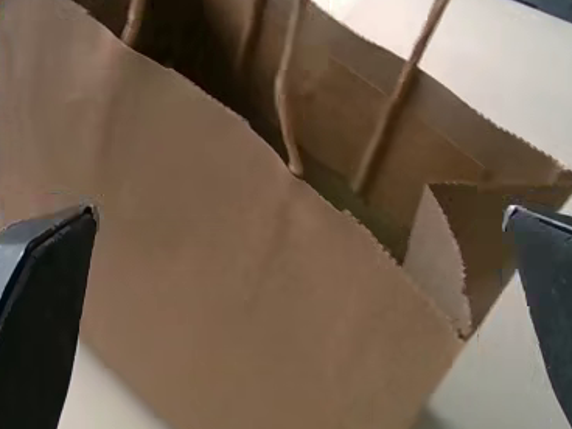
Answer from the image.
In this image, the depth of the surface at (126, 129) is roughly 192 millimeters.
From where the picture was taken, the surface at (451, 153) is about 212 millimeters away.
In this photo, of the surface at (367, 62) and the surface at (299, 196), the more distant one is the surface at (367, 62).
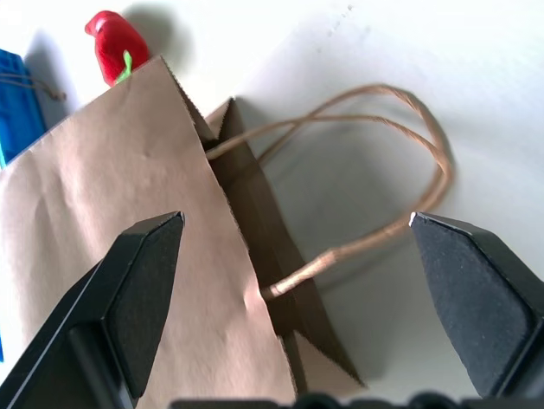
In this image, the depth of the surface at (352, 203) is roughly 183 millimeters.
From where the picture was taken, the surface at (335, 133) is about 192 millimeters away.
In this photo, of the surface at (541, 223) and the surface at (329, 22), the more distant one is the surface at (329, 22).
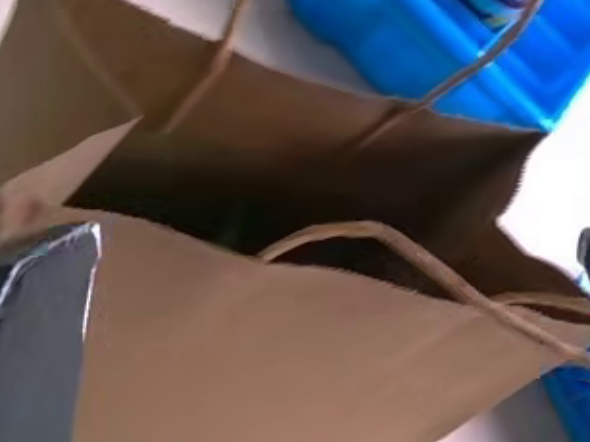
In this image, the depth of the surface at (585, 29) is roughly 643 millimeters.
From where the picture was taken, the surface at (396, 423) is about 311 millimeters away.
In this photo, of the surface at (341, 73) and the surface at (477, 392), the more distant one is the surface at (341, 73).
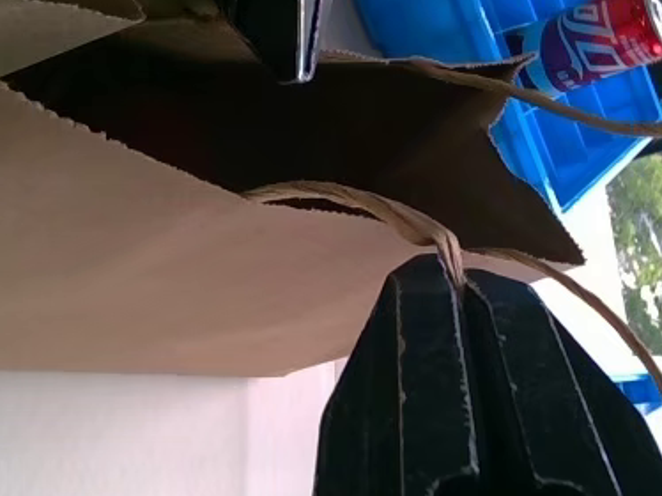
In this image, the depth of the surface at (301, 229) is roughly 123 millimeters.
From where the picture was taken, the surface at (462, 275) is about 86 millimeters away.
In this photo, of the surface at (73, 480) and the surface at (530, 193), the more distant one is the surface at (73, 480).
